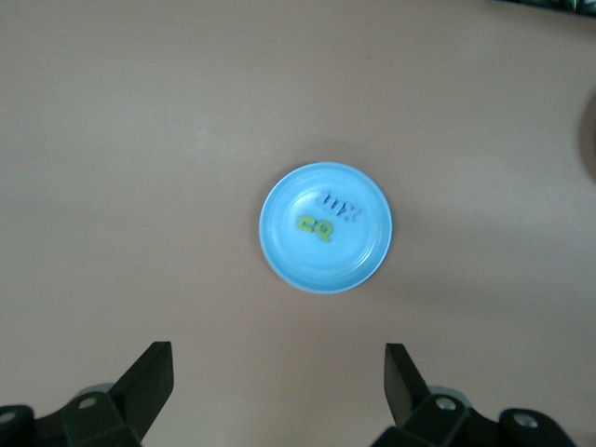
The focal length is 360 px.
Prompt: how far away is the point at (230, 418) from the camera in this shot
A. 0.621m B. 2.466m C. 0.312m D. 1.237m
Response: A

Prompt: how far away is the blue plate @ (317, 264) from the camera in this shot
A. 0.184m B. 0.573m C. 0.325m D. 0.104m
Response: B

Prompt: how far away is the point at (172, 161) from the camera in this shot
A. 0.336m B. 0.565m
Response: B

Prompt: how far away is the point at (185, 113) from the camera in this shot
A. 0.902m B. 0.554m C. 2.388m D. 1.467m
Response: B

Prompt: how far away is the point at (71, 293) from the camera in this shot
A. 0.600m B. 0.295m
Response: A

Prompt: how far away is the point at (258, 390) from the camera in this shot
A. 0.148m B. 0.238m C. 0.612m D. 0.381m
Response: C

